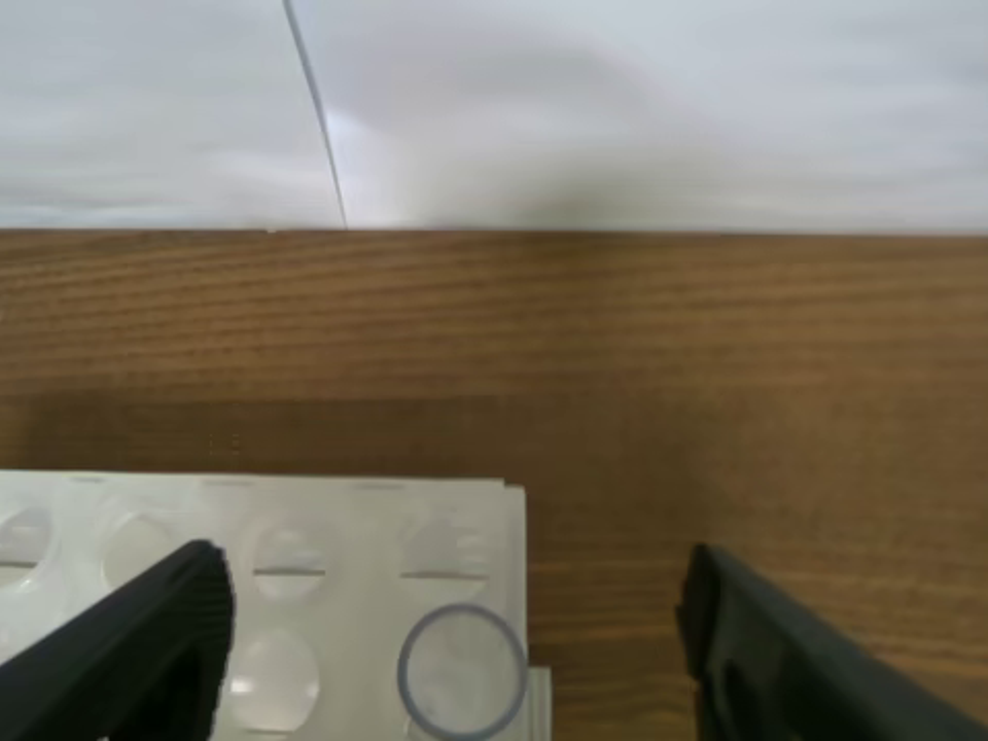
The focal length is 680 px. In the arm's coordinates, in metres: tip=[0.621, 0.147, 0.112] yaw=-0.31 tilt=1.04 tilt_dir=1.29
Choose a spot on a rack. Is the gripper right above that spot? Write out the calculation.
Rack: at (355, 616)
Going straight down, the gripper lands at: (464, 628)
Offset right in the picture ≈ -0.021 m
Offset up in the picture ≈ 0.002 m
Picture right, in the arm's axes = (cos(yaw), sin(yaw)) = (cos(-0.31), sin(-0.31)) = (0.952, -0.305)
Picture up, in the arm's axes = (-sin(yaw), cos(yaw)) = (0.305, 0.952)
Move = offset right × picture right + offset up × picture up = -0.021 × (0.952, -0.305) + 0.002 × (0.305, 0.952) = (-0.019, 0.008) m
New position = tip + move = (0.621, 0.147) + (-0.019, 0.008) = (0.602, 0.155) m
Distance to move = √((-0.019)² + 0.008²) = 0.021 m
Lined up (within 0.02 m)? 0.021 ≥ 0.02, so no
